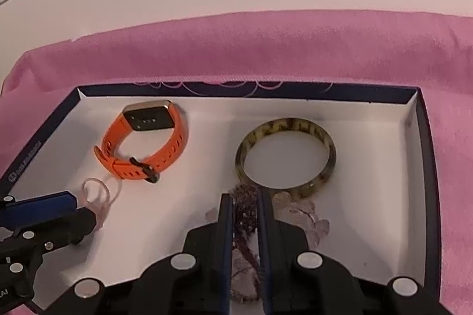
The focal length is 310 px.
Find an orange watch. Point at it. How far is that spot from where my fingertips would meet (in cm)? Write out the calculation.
Where the fingertips would meet: pixel (244, 211), depth ≈ 12.9 cm
Orange watch: pixel (152, 115), depth ≈ 22.9 cm
Ahead = object depth − fingertip depth = 22.9 − 12.9 = 10.0 cm
Right of the fingertips ≈ -6.9 cm
Down from the fingertips ≈ -4.5 cm
Straight-line distance = √(ahead² + right² + down²) = √(10.0² + (-6.9)² + (-4.5)²) = 13.0 cm
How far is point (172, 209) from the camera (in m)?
0.18
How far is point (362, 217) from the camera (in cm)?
15.2
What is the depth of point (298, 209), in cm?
15.3
